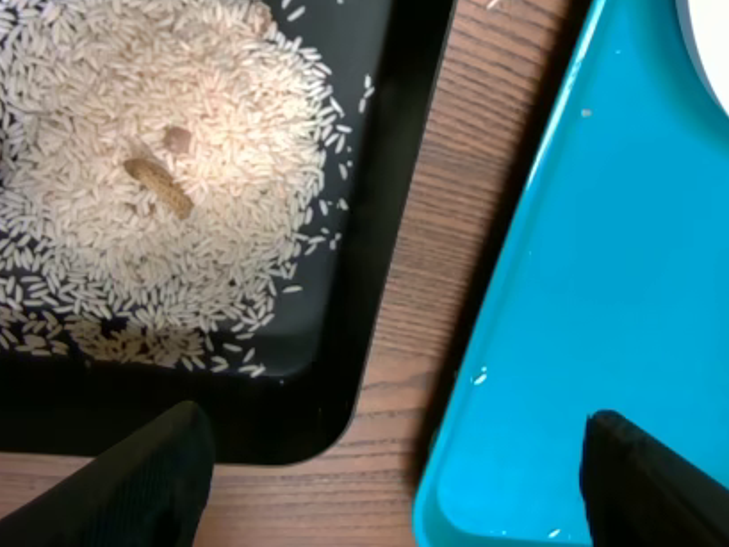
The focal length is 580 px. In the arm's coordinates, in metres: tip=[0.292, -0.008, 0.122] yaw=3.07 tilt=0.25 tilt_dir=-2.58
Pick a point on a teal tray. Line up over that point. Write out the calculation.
Teal tray: at (704, 300)
Going straight down, the gripper lands at: (327, 214)
Error right in the image ≈ 0.173 m
Error up in the image ≈ -0.051 m
Image right, in the arm's axes = (cos(yaw), sin(yaw)) = (cos(3.07), sin(3.07)) = (-0.997, 0.072)
Image up, in the arm's axes = (-sin(yaw), cos(yaw)) = (-0.072, -0.997)
Move = error right · image right + error up · image up = 0.173 · (-0.997, 0.072) + (-0.051) · (-0.072, -0.997) = (-0.169, 0.063) m
New position = tip + move = (0.292, -0.008) + (-0.169, 0.063) = (0.123, 0.055) m
Length of the move = √((-0.169)² + 0.063²) = 0.180 m
Lined up to begin with (within 0.02 m)? 0.180 ≥ 0.02, so no
